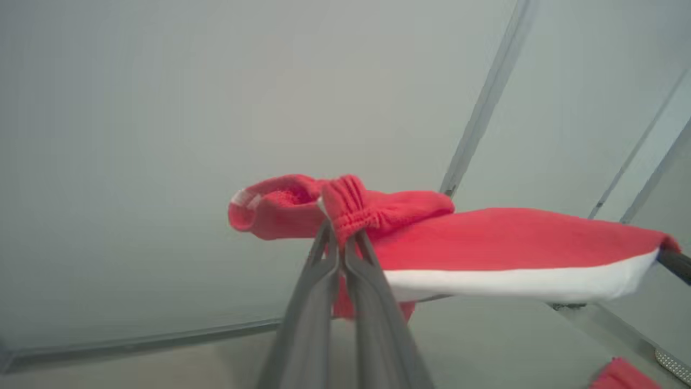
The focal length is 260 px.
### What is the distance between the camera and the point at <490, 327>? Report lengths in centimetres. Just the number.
53.5

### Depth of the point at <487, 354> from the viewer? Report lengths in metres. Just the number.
0.458

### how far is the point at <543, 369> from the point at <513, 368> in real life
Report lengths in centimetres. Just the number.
7.1

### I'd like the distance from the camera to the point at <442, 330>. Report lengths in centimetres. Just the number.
48.3

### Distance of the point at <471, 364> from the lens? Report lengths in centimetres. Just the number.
42.5

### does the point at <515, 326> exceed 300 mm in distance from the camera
Yep

